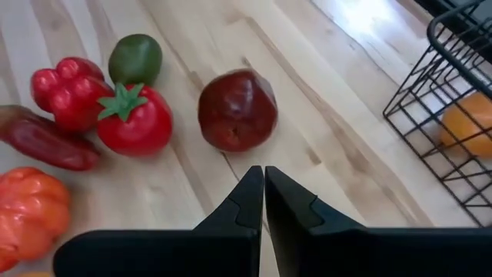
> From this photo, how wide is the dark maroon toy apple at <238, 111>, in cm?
approx. 7.2 cm
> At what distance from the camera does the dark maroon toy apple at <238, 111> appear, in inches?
approx. 8.3 in
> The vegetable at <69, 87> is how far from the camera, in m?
approx. 0.219 m
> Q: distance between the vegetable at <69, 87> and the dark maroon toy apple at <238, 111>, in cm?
approx. 15.2 cm
